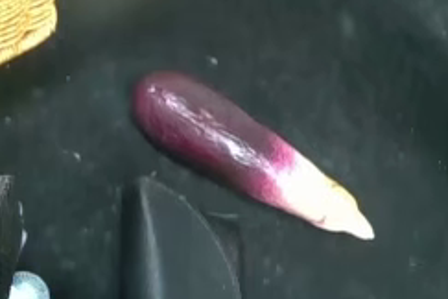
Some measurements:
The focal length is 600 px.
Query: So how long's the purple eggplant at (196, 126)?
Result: 16.3 centimetres
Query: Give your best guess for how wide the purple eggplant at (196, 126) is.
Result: 4.0 centimetres
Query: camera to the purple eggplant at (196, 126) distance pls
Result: 34.6 centimetres
